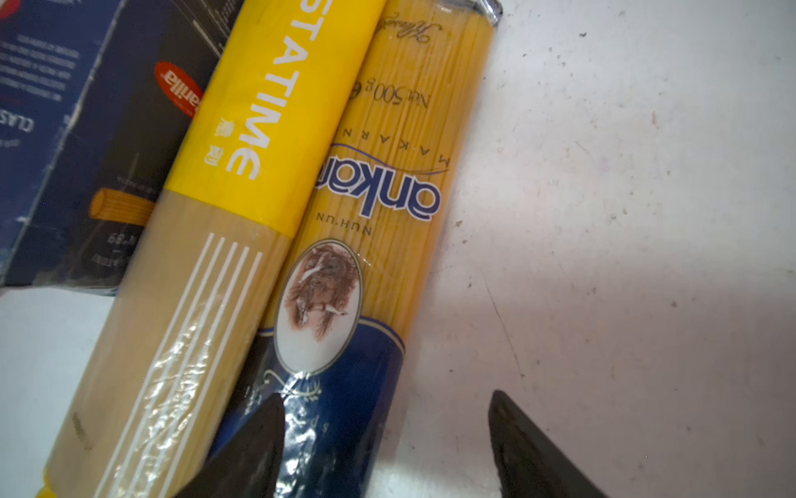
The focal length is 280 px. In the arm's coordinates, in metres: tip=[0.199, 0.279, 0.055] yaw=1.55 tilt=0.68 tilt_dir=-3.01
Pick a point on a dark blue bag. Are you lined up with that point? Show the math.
Dark blue bag: pixel (62, 166)
Spot straight below the gripper: (395, 385)
Offset right in the picture: about -0.120 m
Offset up in the picture: about 0.079 m
Picture right, in the arm's axes = (cos(yaw), sin(yaw)) = (cos(1.55), sin(1.55)) = (0.021, 1.000)
Picture up, in the arm's axes = (-sin(yaw), cos(yaw)) = (-1.000, 0.021)
Move = offset right * picture right + offset up * picture up = -0.120 * (0.021, 1.000) + 0.079 * (-1.000, 0.021) = (-0.082, -0.118) m
Target = tip + move = (0.199, 0.279) + (-0.082, -0.118) = (0.117, 0.161) m
Distance to move = sqrt((-0.082)^2 + (-0.118)^2) = 0.144 m
Lined up (within 0.02 m)? 0.144 >= 0.02, so no
